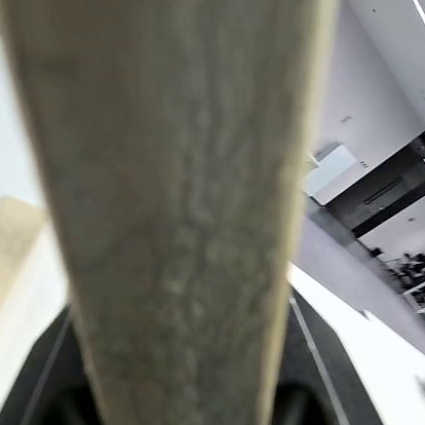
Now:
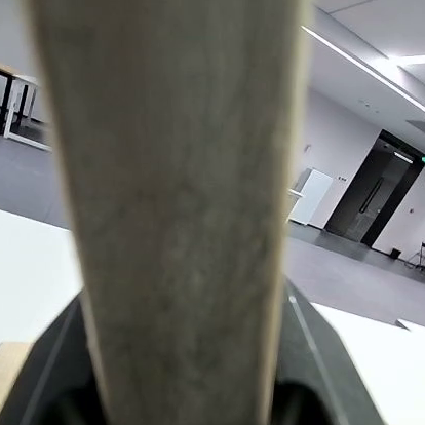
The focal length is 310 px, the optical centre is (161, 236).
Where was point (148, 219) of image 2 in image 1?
moved
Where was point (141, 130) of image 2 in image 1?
moved
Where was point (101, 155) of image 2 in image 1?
moved
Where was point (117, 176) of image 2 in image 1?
moved
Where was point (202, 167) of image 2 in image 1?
moved
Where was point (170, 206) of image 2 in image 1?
moved
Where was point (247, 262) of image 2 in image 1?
on the gripper
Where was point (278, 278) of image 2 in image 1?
on the gripper
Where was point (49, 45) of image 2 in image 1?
on the gripper
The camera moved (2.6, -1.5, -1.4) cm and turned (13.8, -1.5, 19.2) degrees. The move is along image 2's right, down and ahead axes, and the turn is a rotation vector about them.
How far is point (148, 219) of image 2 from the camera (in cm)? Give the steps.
In image 1: it moved, so can't triangulate
Depth ~ 4.4 cm
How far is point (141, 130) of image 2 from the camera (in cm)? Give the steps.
In image 1: it moved, so can't triangulate
Depth ~ 4.0 cm
